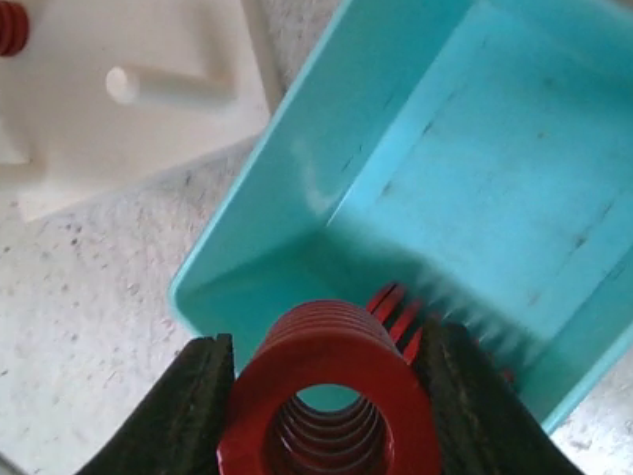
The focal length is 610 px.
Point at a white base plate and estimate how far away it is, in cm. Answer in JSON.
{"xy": [115, 2], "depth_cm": 28.6}
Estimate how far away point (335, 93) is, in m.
0.19
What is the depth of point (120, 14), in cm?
28.3
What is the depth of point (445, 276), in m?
0.22
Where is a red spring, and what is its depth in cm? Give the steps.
Location: (358, 466)
Edges: (228, 414), (431, 414)
Size in pixels = 431 - 228 = 203 px
Real size ≈ 2.8 cm
Distance = focal length × real size / size in pixels = 610 × 2.8 / 203 = 8.4 cm
